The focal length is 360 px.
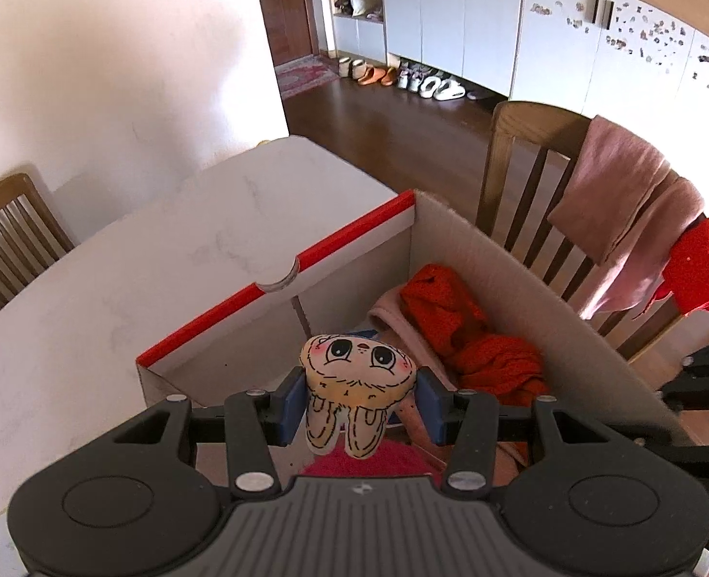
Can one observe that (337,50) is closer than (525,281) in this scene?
No

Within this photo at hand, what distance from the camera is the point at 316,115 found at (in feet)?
6.645

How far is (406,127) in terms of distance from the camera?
1858mm

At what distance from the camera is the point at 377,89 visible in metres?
2.188

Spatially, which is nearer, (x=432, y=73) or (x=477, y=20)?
(x=477, y=20)

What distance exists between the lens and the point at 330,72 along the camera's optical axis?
2.400 m

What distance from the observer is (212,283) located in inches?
13.59

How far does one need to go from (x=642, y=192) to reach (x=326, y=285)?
0.471m

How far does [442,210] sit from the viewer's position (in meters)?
0.229

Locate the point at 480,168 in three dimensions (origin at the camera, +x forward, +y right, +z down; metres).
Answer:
(1.594, 0.601, -0.576)

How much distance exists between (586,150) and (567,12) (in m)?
1.327

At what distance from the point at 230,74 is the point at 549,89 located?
147.1 cm

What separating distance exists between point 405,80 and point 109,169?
191.0cm

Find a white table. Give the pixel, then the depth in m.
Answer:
[124,276], 0.364 m

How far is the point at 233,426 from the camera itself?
0.080 m

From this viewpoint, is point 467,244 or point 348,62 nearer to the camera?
point 467,244

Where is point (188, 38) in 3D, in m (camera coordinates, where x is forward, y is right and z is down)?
(0.809, -0.501, -0.746)

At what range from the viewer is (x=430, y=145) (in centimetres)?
173.9
